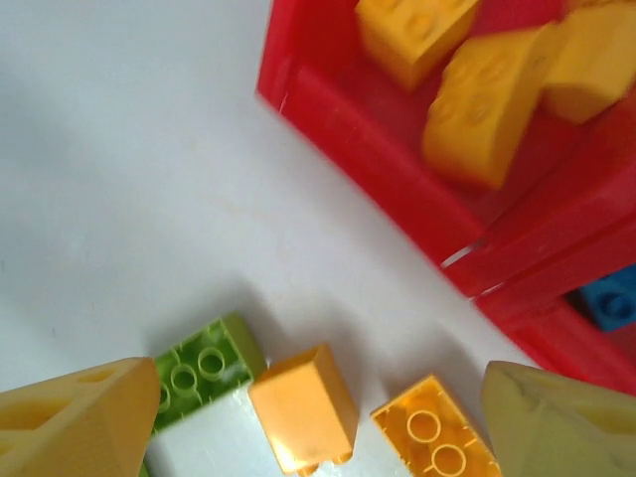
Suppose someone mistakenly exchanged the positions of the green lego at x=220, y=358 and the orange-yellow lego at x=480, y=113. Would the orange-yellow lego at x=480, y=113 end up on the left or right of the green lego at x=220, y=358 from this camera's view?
Left
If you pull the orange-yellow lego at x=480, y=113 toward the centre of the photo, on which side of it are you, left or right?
Left
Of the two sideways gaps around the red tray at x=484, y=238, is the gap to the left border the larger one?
Yes
